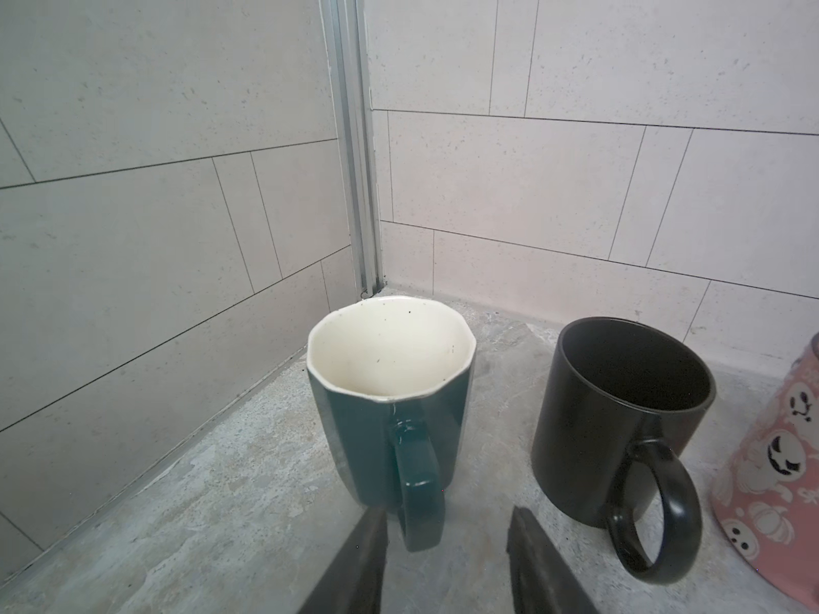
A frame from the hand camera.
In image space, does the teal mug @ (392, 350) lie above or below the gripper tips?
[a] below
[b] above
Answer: [b]
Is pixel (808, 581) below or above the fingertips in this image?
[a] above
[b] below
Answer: [b]
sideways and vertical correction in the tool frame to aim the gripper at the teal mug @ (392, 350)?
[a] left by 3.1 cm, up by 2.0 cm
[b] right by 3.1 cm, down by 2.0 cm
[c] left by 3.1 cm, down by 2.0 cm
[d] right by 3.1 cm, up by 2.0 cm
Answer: [c]
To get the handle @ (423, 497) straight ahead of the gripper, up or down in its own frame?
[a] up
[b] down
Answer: [b]
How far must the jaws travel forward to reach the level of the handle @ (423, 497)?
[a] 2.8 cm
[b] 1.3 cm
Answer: [a]
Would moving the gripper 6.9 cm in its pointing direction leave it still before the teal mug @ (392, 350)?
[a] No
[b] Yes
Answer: [b]
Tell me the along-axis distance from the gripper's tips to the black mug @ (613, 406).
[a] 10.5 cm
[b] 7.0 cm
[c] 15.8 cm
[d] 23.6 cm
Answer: [b]
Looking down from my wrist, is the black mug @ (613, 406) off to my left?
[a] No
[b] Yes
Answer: [a]
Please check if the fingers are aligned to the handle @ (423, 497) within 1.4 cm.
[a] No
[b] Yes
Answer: [a]
